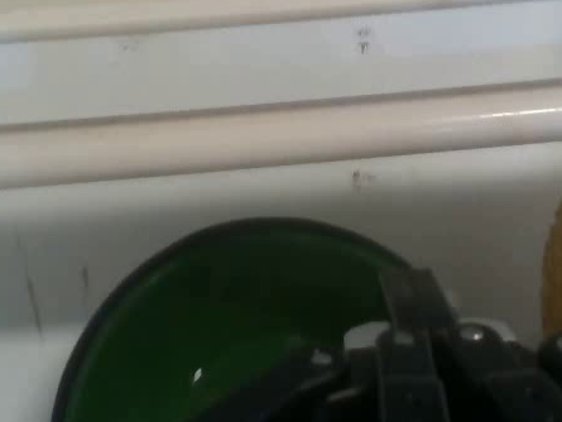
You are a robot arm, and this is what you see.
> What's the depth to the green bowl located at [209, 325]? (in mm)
Depth: 323 millimetres.
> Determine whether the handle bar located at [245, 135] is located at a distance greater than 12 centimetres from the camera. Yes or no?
Yes.
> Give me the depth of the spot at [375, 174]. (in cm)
35.5 centimetres or so.
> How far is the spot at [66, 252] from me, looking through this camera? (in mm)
Maybe 342 millimetres.
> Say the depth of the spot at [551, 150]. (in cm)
Depth: 35.7 centimetres.
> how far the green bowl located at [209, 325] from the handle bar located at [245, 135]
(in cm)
I get 12.2 centimetres.
